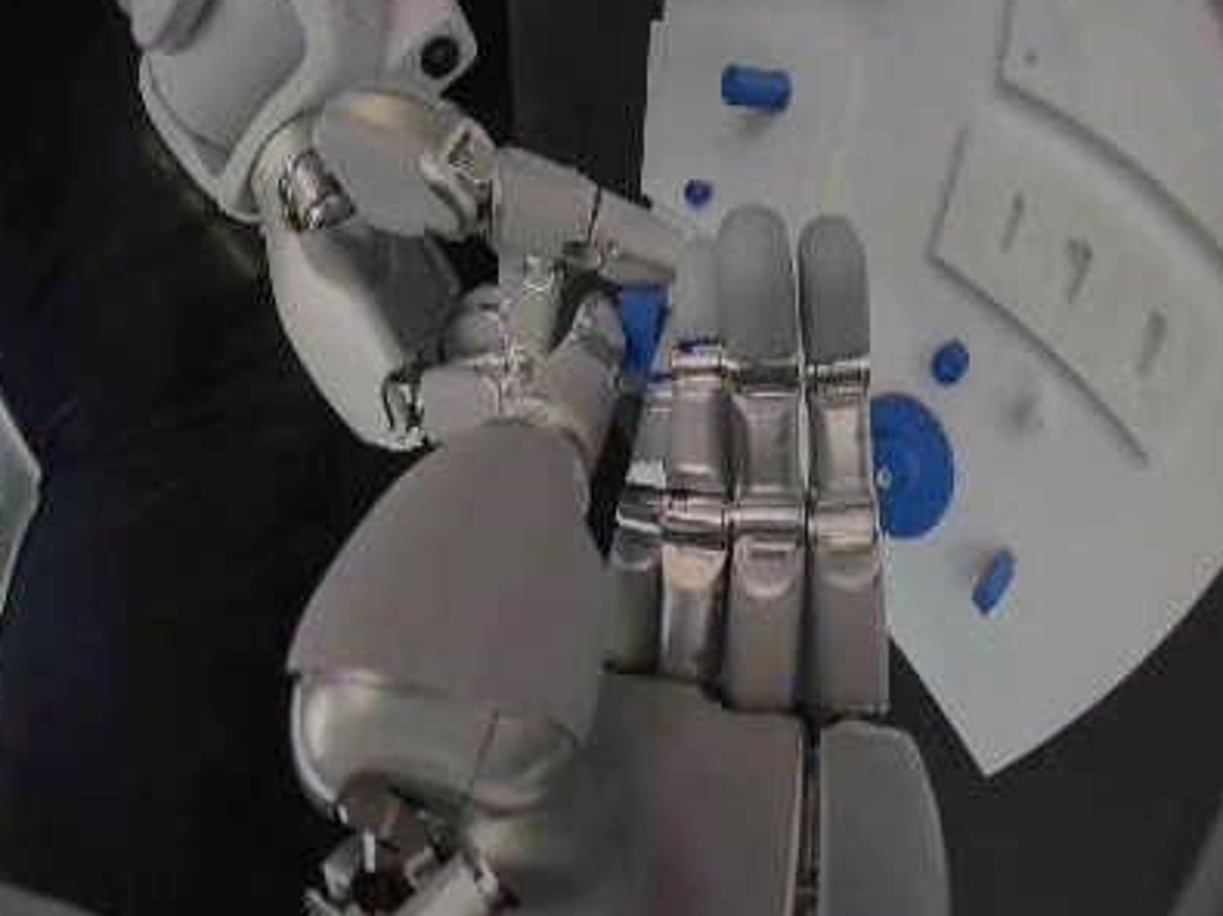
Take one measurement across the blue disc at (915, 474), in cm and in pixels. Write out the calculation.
Actual size ≈ 5.5 cm
Opposite edges: (910, 398), (920, 537)
Size in the image = √((920 − 910)² + (537 − 398)²) = 139 px
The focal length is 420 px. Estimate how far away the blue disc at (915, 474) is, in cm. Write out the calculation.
Depth = focal length × actual size / size in the image = 420 × 5.5 / 139 = 16.6 cm
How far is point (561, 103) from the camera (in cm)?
40.5
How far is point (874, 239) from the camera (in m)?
0.16
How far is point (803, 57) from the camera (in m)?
0.15
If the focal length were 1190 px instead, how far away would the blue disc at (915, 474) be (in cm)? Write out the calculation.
Depth = focal length × actual size / size in the image = 1190 × 5.5 / 139 = 47.1 cm
